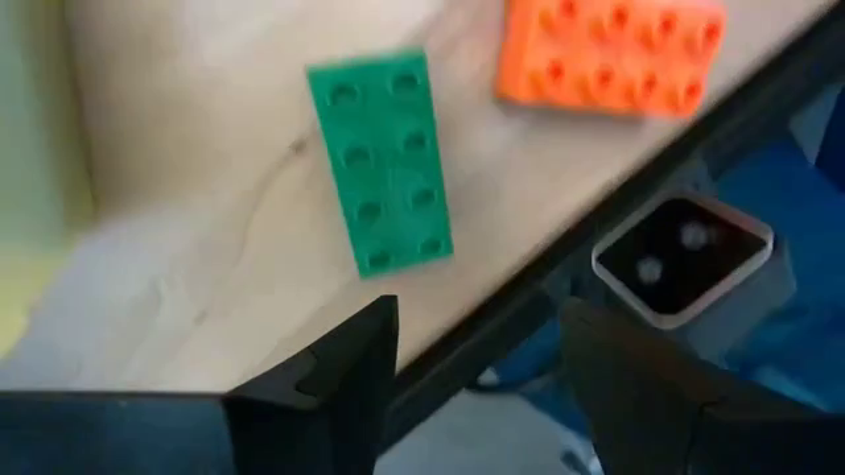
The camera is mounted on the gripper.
### What is the longest measurement of the green block at (371, 91)? Answer in centimeters.
6.3cm

### Distance of the orange block at (600, 54) from the lens? Answer in centimeters.
12.2cm

### Width of the green block at (371, 91) please. Answer in centimeters.
3.1cm

### What depth does the camera see the green block at (371, 91) at? Answer in centimeters.
11.4cm

